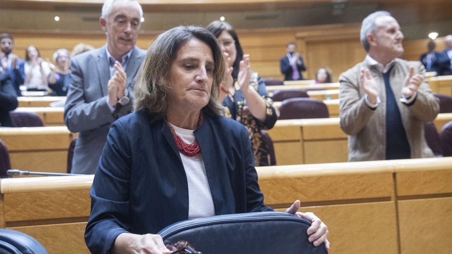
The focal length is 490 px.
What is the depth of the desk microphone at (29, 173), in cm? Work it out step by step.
Edges: (7, 175), (85, 175)
Real span across the line of sight ≈ 24.1 cm
Span in pixels = 85 − 7 = 78 px
Depth = focal length × real span / span in pixels = 490 × 24.1 / 78 = 151.4 cm
